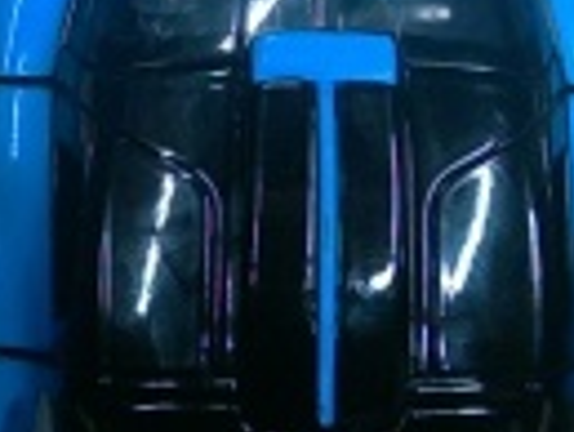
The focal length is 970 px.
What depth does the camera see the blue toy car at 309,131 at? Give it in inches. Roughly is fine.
About 3 inches from the camera.

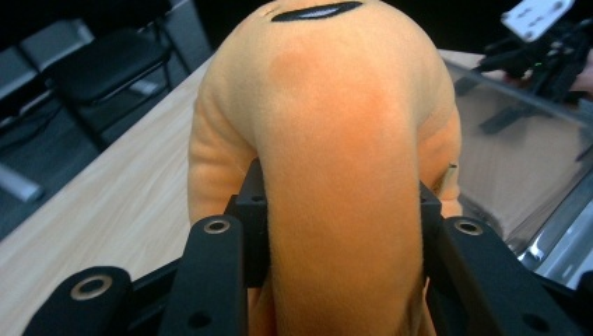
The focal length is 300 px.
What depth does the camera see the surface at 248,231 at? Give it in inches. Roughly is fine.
About 3 inches from the camera.

